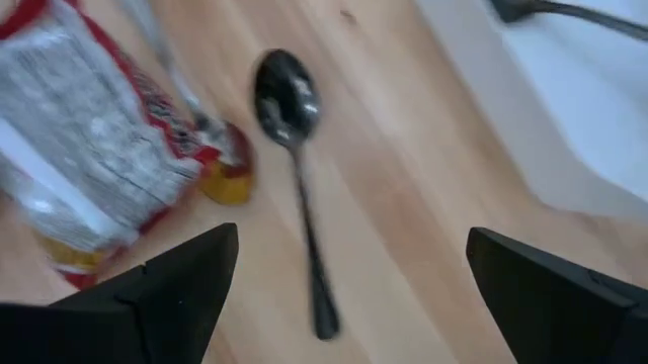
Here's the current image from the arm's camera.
Where along the depth axis is point <373, 71>, counting from the camera? (Unit: mm) A rough figure will do.
210mm

How far does point <614, 266> lie from the point of view of this shot? (Unit: mm) A rough figure will do.
204mm

Quick check: how far is point <373, 71> from the black spoon at pixel <294, 152>? (Unit: mm) A rough figure will do.
72mm

Pick the farther one: point <240, 125> or point <100, 123>.
point <240, 125>

Where along the depth axis is the black spoon at pixel <294, 152>, counting from the camera? (Unit: mm) A rough figure will do.
204mm

How far does the camera sit from point <238, 109>? (Unit: mm) A rough figure will do.
207mm

